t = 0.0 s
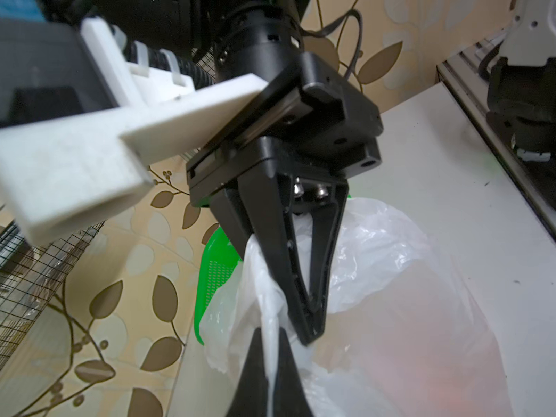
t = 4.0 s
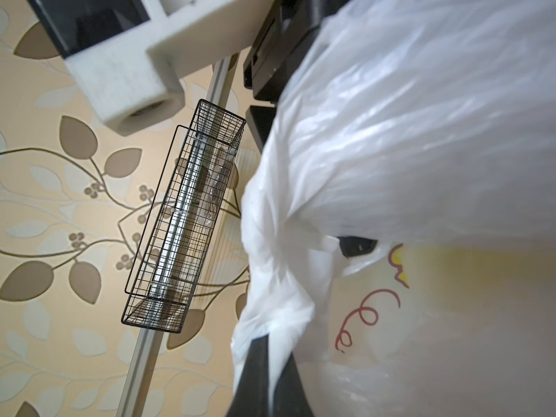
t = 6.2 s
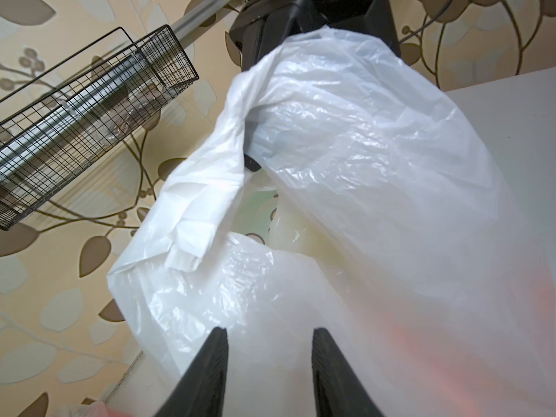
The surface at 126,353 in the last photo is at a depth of 52.6 centimetres.
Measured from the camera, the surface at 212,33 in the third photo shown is 61.1 centimetres away.
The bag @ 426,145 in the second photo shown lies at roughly 5.5 centimetres from the camera.
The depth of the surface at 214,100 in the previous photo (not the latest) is 56.4 centimetres.
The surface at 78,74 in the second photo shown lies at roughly 8.0 centimetres from the camera.
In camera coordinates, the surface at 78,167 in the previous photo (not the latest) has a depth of 49.6 centimetres.
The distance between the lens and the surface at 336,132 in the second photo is 6.1 centimetres.
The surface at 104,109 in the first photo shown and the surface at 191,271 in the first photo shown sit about 69.4 centimetres from each other.
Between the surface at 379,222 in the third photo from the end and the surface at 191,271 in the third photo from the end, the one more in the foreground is the surface at 379,222 in the third photo from the end.
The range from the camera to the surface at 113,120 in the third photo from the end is 6.3 centimetres.
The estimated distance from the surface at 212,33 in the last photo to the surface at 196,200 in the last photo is 67.6 centimetres.
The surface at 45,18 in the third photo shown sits 40.3 centimetres from the camera.
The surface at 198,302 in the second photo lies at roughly 52.6 centimetres from the camera.
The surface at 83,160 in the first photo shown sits 5.7 centimetres from the camera.
